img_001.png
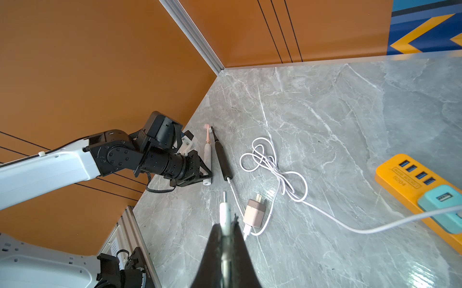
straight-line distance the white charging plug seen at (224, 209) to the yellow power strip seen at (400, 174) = 30 centimeters
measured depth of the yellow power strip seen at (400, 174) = 24 centimeters
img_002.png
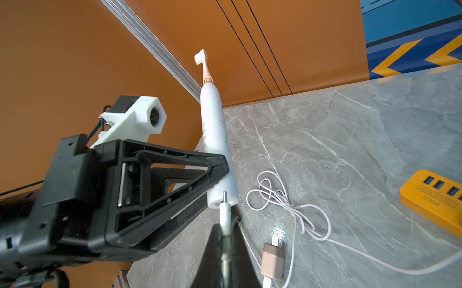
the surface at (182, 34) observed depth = 56 centimeters
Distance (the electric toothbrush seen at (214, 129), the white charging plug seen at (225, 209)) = 7 centimeters
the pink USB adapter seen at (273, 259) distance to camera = 28 centimeters
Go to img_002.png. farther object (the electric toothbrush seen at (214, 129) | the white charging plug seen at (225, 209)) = The electric toothbrush
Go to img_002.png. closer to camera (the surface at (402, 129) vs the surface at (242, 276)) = The surface at (242, 276)
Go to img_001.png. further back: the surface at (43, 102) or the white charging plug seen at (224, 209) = The surface at (43, 102)
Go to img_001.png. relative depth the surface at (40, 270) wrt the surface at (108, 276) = -9 centimeters
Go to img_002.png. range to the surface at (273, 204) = 37 centimeters
